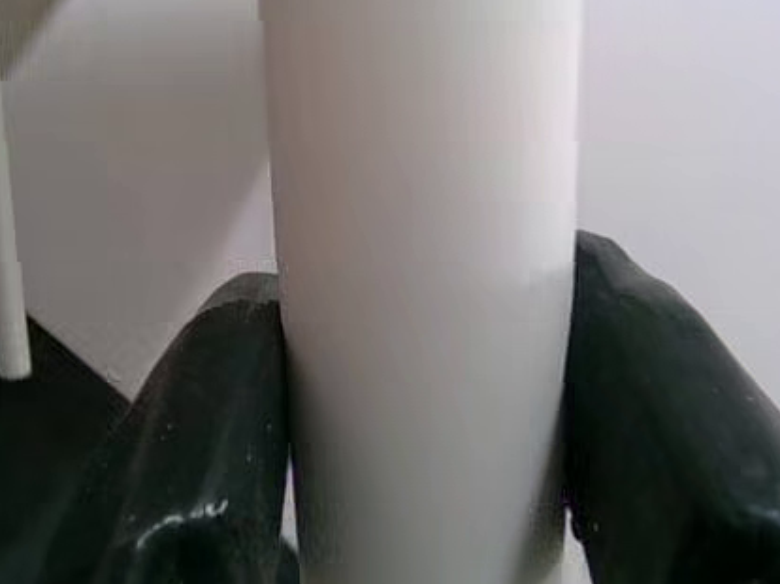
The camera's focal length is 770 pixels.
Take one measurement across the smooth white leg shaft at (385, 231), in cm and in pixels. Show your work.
Actual size: about 2.9 cm
Edges: (277, 231), (573, 231)
Apparent size = 573 - 277 = 296 px
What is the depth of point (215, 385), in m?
0.069
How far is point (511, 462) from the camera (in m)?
0.074
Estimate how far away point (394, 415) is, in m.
0.073
